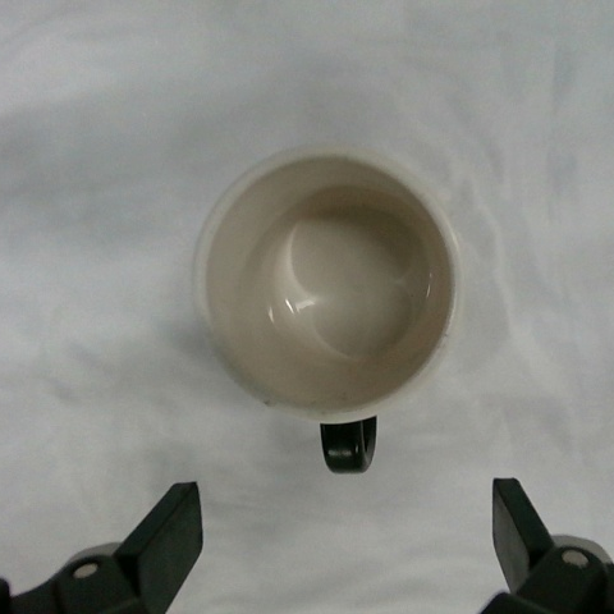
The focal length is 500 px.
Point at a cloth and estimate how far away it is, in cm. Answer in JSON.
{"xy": [598, 143], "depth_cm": 23.0}
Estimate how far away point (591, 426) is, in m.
0.241
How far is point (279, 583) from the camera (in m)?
0.267
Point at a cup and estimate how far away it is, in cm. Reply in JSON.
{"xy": [328, 255], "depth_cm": 23.4}
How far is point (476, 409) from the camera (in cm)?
24.3
